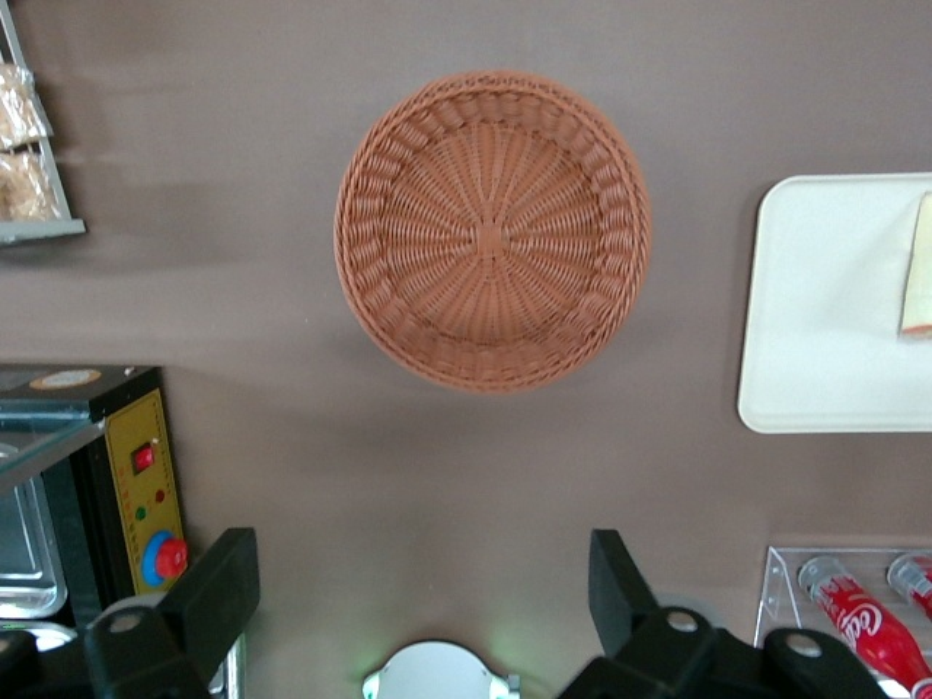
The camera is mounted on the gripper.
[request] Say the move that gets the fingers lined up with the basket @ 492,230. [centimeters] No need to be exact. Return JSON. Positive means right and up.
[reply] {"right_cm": 4, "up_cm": 11}
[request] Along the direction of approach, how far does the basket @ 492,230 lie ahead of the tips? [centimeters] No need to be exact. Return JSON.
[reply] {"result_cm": 42}
